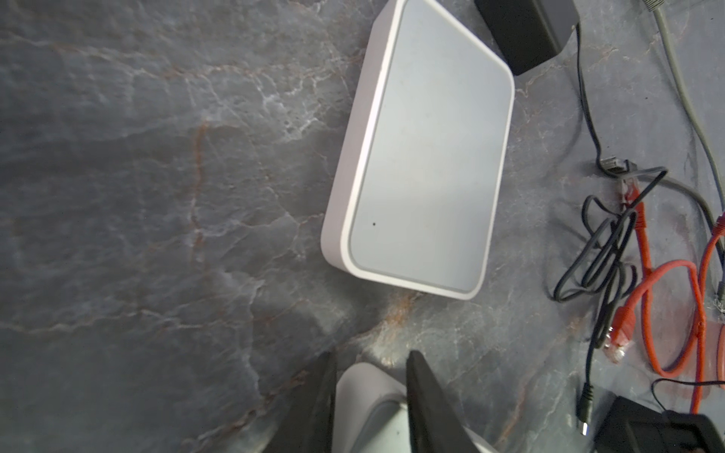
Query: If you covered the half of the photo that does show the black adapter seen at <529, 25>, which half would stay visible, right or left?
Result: Left
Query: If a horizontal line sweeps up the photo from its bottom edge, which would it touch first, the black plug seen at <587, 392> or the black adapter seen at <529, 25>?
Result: The black plug
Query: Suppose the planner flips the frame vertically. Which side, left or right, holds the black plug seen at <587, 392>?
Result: Right
